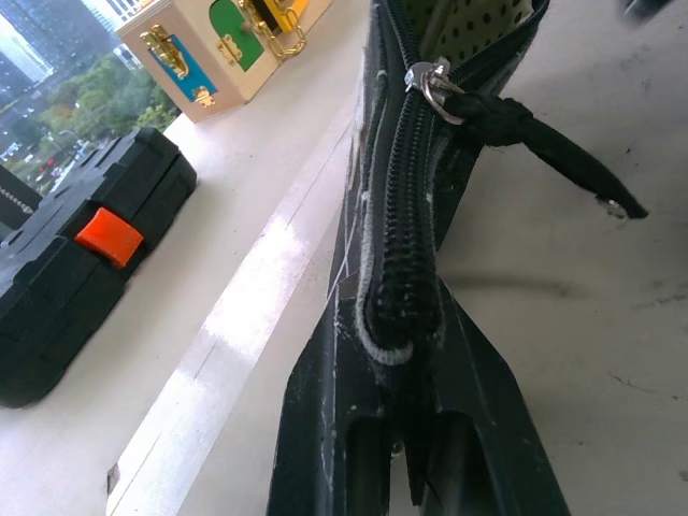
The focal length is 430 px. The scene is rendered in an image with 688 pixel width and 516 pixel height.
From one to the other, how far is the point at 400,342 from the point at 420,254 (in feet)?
0.046

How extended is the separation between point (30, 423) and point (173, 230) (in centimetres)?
14.5

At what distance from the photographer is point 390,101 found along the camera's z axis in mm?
87

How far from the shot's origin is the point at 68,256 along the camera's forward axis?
248 millimetres

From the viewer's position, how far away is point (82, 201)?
270 millimetres

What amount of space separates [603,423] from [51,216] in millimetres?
321

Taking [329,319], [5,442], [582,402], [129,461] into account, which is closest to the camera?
[329,319]

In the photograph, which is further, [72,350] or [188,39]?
[188,39]

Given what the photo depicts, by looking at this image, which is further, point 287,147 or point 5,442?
point 287,147

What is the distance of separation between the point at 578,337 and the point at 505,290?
2.9 cm

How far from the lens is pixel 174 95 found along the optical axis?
441 millimetres

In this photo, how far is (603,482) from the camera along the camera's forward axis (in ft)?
0.334

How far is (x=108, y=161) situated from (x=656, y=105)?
32.7cm

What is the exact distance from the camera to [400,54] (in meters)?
0.098

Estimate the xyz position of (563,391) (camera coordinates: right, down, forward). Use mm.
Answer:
(62, 37, 119)

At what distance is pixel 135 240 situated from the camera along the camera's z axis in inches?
11.05

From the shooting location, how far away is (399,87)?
8.9 centimetres

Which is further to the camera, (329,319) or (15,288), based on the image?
(15,288)

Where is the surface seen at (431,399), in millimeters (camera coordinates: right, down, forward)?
(12, 20, 61)

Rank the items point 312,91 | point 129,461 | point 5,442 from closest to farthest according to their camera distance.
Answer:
point 129,461 → point 5,442 → point 312,91

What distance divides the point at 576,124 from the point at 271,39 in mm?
351

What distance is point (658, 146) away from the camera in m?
0.157

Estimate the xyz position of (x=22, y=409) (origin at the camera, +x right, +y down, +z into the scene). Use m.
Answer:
(-0.190, 0.088, 0.244)
